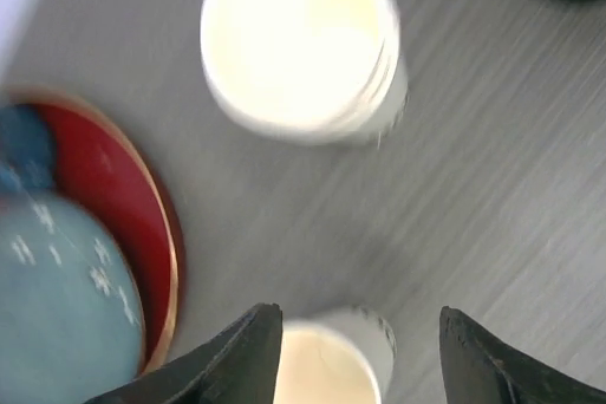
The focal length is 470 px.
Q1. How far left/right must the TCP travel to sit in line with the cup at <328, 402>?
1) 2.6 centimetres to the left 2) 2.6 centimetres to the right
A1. 1

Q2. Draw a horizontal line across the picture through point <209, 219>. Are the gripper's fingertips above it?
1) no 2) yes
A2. 1

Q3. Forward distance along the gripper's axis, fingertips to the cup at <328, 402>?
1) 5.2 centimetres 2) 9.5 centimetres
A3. 1

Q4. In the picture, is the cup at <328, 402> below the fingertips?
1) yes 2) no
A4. 1

